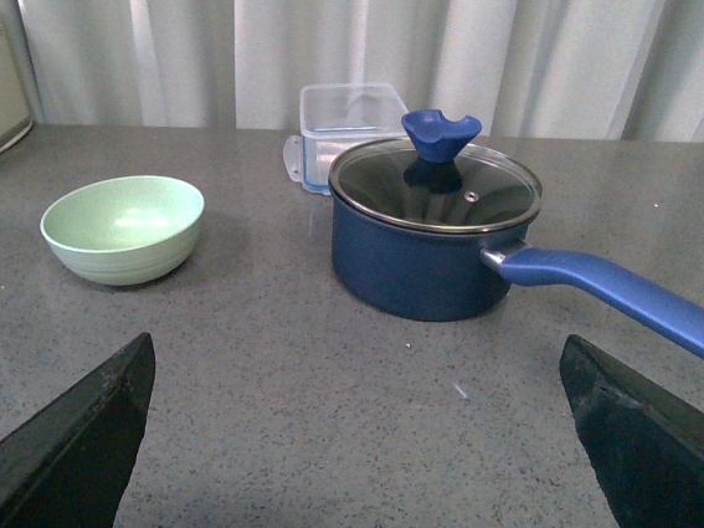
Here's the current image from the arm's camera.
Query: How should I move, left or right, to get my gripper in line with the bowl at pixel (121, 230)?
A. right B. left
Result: B
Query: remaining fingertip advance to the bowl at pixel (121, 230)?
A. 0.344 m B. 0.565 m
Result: A
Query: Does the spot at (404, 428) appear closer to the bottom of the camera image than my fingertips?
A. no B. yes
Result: B
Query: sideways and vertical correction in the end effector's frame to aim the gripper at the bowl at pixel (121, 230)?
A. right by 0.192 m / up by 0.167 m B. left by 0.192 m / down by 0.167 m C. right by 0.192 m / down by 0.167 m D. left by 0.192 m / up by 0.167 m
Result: B
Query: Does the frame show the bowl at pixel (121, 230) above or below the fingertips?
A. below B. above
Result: B
